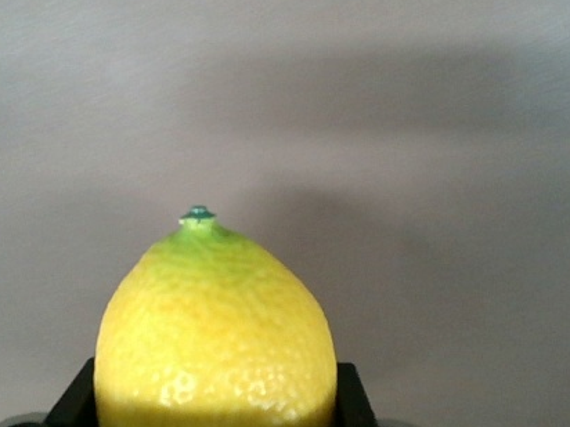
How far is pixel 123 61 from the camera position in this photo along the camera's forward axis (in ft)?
0.65

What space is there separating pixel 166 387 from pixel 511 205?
0.523ft

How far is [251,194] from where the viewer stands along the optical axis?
0.21m

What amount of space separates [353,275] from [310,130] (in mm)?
62

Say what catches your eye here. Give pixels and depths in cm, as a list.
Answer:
- lemon [215, 373]: 11.1 cm

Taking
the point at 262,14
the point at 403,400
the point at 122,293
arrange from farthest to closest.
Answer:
the point at 403,400
the point at 262,14
the point at 122,293

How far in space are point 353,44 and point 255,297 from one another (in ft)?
0.39

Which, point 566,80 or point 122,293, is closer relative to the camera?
point 122,293

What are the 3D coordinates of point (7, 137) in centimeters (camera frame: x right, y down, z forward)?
(-10.9, -3.0, 20.2)

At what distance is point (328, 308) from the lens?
0.22 meters

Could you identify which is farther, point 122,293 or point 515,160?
point 515,160

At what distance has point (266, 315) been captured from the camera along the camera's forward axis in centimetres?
11.9

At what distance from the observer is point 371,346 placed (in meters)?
0.23

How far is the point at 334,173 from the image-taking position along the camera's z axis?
210 millimetres

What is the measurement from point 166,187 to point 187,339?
0.352 feet

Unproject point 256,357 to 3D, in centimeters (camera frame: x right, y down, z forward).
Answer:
(-0.6, 3.0, 11.4)

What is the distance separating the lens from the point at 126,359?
0.377ft

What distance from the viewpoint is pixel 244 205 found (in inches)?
8.34
